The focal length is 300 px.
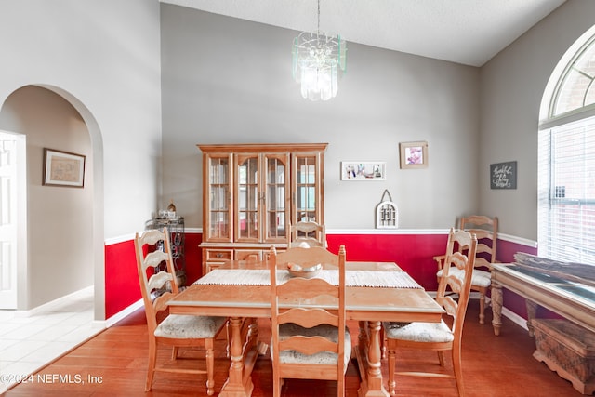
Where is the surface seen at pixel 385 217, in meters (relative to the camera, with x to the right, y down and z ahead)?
(1.12, 0.24, 3.85)

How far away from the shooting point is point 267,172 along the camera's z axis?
3547 mm

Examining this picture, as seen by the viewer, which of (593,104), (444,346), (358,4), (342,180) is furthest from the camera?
(342,180)

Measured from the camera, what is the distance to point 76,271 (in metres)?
3.87

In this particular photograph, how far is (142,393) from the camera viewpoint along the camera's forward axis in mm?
2008

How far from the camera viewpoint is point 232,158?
3.55 metres

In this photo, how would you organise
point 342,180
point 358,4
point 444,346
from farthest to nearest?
point 342,180 → point 358,4 → point 444,346

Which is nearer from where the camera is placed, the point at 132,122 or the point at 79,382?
the point at 79,382

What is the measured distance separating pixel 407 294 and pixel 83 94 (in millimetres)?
3166

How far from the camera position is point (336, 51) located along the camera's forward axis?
3188mm

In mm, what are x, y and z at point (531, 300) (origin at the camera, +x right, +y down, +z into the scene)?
(1868, 817, 2410)

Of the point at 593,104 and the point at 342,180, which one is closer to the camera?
the point at 593,104

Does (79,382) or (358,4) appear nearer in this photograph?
(79,382)

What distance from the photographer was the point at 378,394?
1792 millimetres

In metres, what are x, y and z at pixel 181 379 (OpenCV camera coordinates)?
(-0.83, 1.29, 2.15)

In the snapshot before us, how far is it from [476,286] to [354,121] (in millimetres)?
2329

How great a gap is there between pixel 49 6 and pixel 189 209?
7.79 feet

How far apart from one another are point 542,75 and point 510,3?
0.71 m

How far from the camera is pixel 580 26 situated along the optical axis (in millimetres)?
2373

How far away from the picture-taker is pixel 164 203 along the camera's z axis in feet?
13.2

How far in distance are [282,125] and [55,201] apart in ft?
9.39

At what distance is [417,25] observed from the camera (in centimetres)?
322

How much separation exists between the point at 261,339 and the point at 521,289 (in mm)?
2198
